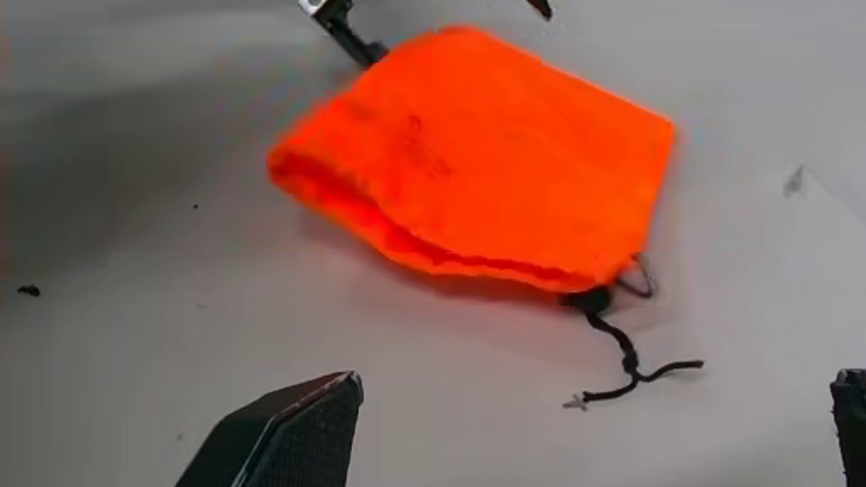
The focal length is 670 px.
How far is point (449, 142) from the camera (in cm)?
29.2
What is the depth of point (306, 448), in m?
0.081
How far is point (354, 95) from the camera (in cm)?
29.3
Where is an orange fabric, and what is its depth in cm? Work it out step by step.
Location: (467, 156)
Edges: (337, 98), (646, 244)
Size in pixels = √((646 − 337)² + (244 − 98)²) = 342 px
True size ≈ 14.8 cm
Distance = focal length × true size / size in pixels = 670 × 14.8 / 342 = 29.0 cm
